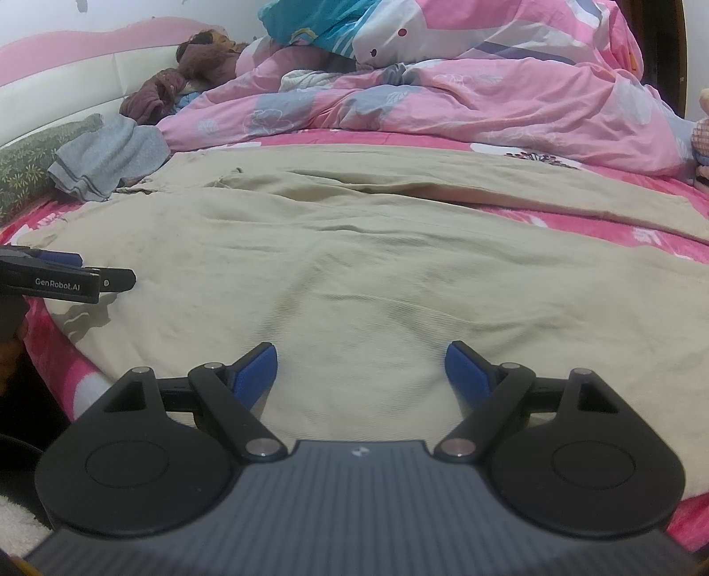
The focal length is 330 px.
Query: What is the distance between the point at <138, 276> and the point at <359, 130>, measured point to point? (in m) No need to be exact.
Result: 0.58 m
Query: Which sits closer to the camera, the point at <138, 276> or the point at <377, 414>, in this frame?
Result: The point at <377, 414>
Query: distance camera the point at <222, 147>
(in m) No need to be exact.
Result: 0.66 m
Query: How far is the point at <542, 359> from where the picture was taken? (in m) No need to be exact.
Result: 0.14 m
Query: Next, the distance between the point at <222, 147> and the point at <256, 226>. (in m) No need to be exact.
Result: 0.51 m
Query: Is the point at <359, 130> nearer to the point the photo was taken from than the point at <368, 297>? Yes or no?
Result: No
